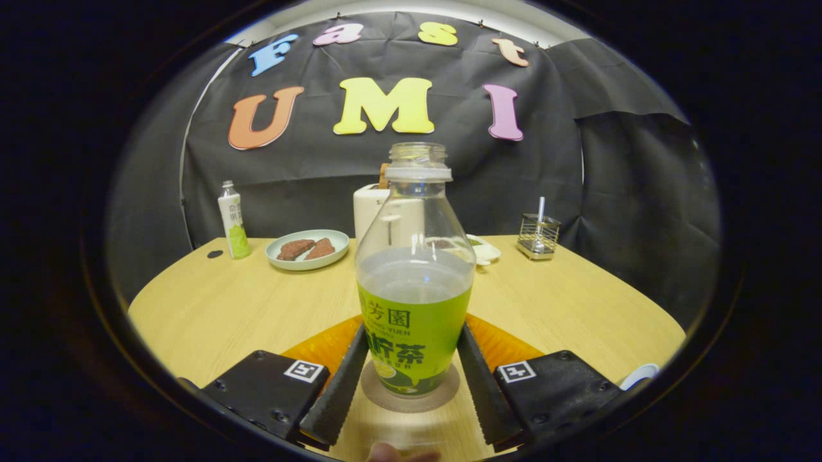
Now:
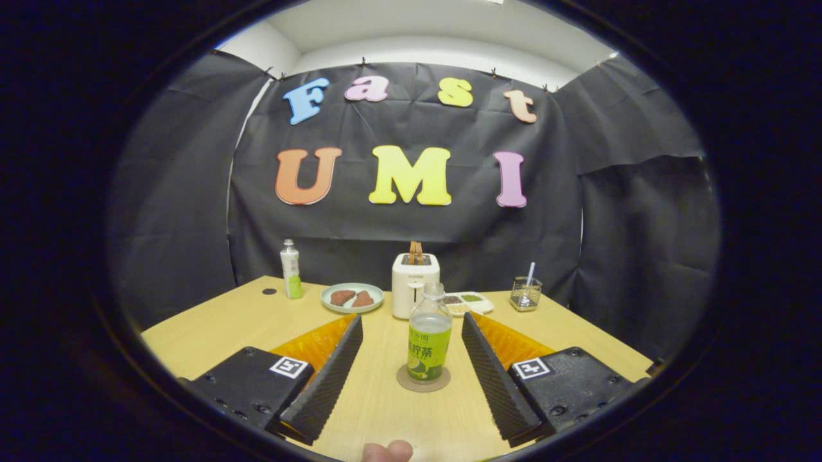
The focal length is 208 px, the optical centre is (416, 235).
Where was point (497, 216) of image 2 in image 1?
[490, 149]
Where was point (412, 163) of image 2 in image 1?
[386, 91]
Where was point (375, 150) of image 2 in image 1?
[343, 83]
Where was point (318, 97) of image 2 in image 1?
[285, 49]
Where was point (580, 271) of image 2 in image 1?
[584, 220]
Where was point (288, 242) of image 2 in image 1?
[227, 184]
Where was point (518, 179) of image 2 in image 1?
[512, 113]
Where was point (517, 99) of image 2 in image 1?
[506, 45]
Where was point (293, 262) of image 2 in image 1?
[232, 207]
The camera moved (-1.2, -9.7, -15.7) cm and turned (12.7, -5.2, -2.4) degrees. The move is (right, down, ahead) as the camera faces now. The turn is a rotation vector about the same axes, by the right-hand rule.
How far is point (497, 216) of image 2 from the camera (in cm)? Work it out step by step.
Match in image 1: (490, 149)
Lens distortion: too large to triangulate
Depth ≈ 81.9 cm
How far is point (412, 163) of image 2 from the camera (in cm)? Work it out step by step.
Match in image 1: (386, 91)
Lens distortion: too large to triangulate
Depth ≈ 79.7 cm
